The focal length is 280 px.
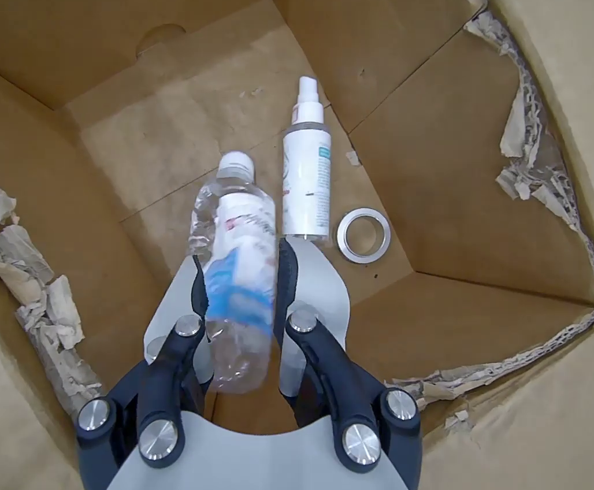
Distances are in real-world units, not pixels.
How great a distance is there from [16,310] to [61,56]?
0.191 metres

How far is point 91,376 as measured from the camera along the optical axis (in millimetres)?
111

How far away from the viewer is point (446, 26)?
13.0cm

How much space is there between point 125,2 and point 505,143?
24.8 centimetres

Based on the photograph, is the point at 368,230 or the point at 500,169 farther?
the point at 368,230

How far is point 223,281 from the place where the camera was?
152 millimetres

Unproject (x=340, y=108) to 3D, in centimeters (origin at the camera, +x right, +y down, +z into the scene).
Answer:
(3.6, -12.0, 25.1)

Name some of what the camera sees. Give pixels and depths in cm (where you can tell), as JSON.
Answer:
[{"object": "clear plastic water bottle", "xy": [234, 215]}, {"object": "small metal ring", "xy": [362, 235]}, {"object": "white spray bottle", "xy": [306, 186], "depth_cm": 22.3}]

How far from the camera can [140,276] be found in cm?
21.5

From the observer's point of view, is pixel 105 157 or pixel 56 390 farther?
pixel 105 157

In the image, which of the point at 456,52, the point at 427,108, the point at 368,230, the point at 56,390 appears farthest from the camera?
the point at 368,230

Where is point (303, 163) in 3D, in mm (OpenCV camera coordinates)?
(2, -64, 224)

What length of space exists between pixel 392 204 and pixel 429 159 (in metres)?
0.074

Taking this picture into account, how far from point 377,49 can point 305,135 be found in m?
0.075

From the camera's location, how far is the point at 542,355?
0.411ft

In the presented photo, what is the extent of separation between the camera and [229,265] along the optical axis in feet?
0.518

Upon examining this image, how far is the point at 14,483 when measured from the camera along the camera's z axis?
0.273ft

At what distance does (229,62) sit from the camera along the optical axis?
24.7 cm
